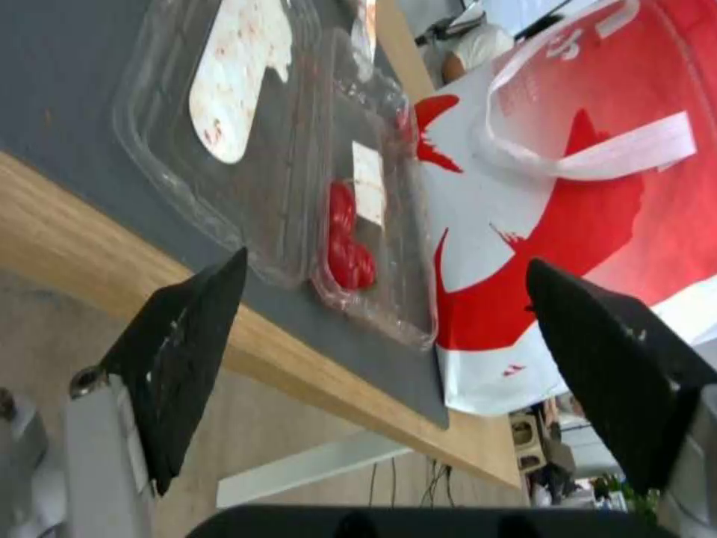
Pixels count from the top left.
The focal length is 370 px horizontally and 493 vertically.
Query: Where along the depth axis is the tray located at (284,150), counting from the camera?
Result: 9.2 inches
Query: Tell me: the point at (656,223) or the point at (137,455), which is nearer the camera?
Result: the point at (137,455)
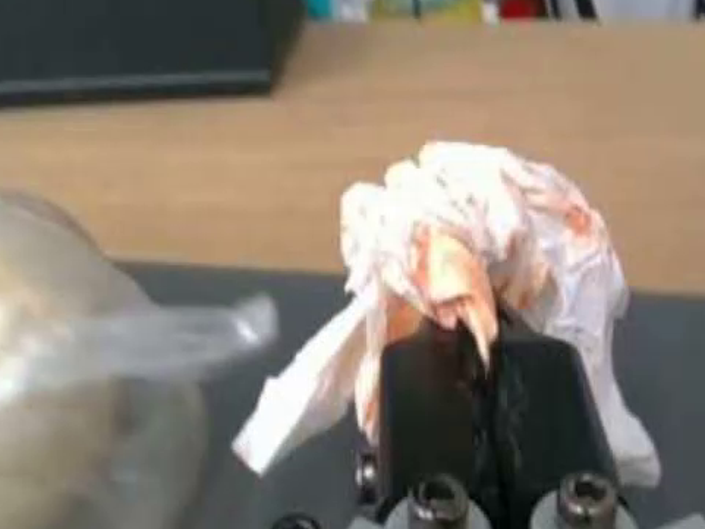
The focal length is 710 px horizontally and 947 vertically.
Query: Where along the depth axis is the crumpled tissue located at (474,219), counting from the camera?
Result: 5.5 inches
Query: Tell me: the point at (433,306) or the point at (104,139), which is nearer the camera?
Result: the point at (433,306)
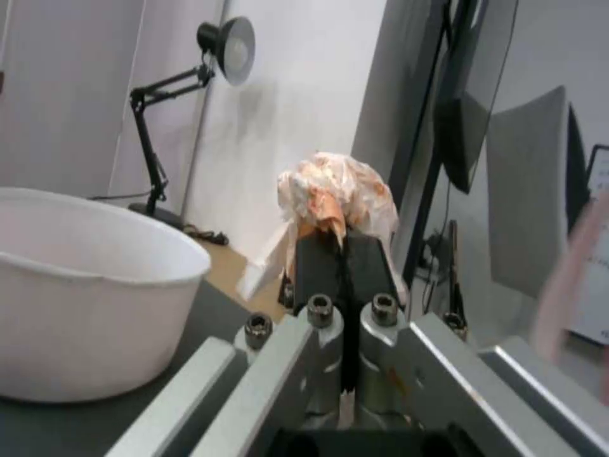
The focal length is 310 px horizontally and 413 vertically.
Query: Where along the depth axis is the tissue located at (332,191), counting from the camera?
Result: 5.4 inches
Query: Tell me: the point at (478,238) or the point at (49,438), which is nearer the camera?
Result: the point at (49,438)
